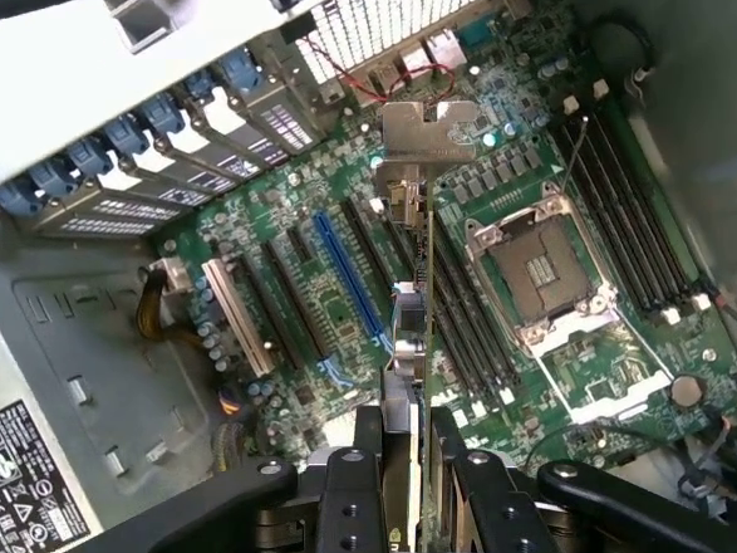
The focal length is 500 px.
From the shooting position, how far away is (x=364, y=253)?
32.6 cm

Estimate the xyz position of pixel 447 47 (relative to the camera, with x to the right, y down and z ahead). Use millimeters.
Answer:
(47, -137, 296)

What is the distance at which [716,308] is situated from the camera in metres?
0.318

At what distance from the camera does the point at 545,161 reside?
0.323 meters

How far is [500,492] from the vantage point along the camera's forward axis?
9.1 cm

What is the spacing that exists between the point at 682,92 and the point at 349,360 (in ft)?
0.816

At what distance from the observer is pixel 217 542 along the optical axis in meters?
0.087

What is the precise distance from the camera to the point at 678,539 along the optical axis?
0.080 meters

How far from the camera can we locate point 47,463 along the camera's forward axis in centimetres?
20.5

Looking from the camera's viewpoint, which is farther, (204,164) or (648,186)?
(648,186)

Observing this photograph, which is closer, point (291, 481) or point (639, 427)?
point (291, 481)

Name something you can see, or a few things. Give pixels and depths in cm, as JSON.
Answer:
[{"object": "gpu", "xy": [413, 343], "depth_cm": 15.2}]

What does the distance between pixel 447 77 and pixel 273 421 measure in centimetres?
26.0

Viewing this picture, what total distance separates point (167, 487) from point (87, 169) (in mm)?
165

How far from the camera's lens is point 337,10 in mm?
222

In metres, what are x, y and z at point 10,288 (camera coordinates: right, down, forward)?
(-0.161, 0.005, 0.219)

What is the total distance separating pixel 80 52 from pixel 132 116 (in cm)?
20.2

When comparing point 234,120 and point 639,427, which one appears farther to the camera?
point 639,427
